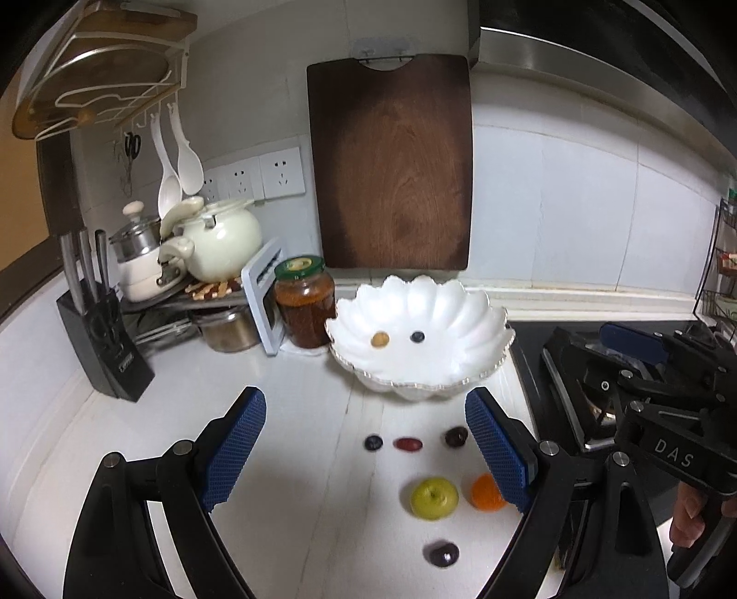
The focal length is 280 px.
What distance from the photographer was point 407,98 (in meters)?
0.351

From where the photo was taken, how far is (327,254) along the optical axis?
52.4 cm

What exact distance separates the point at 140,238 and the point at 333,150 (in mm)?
398

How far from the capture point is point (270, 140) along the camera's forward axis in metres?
0.438

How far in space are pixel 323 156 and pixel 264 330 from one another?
306 millimetres

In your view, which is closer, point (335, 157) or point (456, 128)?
point (456, 128)

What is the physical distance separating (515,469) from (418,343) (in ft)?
1.331

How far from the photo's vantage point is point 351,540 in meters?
0.220

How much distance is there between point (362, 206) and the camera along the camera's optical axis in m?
0.465

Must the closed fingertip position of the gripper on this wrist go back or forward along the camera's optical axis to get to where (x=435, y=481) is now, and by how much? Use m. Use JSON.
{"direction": "forward", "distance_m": 0.104}

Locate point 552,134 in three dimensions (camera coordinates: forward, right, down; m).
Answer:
(0.349, 0.337, -0.320)

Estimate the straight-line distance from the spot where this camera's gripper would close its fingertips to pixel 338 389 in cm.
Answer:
29.2

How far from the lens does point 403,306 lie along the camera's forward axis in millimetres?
534

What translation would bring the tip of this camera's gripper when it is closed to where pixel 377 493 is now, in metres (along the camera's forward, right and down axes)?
(0.137, 0.013, 0.164)

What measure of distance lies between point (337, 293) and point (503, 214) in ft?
1.197

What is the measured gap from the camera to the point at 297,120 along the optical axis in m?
0.412

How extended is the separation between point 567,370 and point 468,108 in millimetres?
419

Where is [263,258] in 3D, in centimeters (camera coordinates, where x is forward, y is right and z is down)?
(43.7, -16.6, -9.0)

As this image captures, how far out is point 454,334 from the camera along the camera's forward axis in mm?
480

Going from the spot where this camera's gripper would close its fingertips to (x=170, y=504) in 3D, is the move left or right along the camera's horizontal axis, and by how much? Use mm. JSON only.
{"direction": "left", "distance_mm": 48}

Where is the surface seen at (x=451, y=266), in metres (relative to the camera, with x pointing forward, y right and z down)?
(0.492, 0.156, -0.085)

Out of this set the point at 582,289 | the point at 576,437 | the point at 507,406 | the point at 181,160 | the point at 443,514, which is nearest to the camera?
the point at 443,514

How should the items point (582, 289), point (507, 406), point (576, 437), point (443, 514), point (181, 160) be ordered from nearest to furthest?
point (443, 514), point (576, 437), point (507, 406), point (181, 160), point (582, 289)

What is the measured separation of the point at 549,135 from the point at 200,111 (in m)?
0.683

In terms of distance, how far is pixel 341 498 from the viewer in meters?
0.264

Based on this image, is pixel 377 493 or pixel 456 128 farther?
pixel 456 128

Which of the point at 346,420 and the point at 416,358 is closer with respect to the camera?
the point at 346,420
